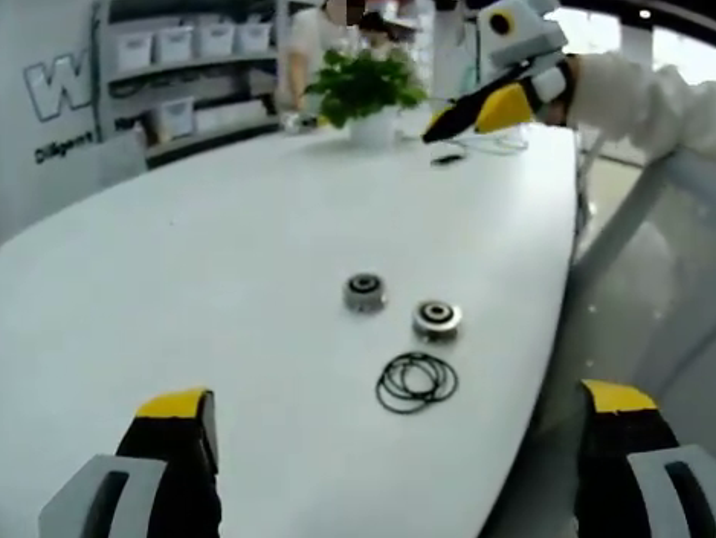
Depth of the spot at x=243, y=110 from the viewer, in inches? 93.7 in.
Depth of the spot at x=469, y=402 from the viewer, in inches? 8.4 in.
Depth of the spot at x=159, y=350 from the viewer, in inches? 10.3 in.
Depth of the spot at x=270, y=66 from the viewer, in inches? 100.0 in.
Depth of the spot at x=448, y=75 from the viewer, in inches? 174.0 in.
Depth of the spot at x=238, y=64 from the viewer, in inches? 91.5 in.
